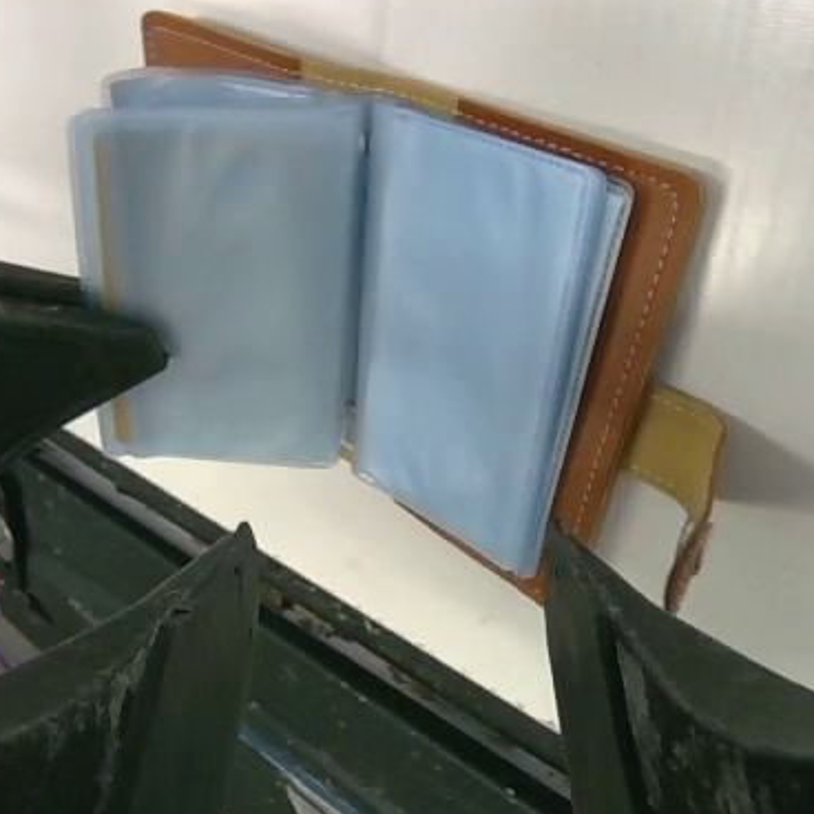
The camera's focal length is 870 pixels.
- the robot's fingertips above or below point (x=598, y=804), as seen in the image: above
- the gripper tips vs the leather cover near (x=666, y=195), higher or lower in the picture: lower
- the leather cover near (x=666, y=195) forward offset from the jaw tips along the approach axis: 5 cm
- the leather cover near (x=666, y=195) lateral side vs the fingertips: right
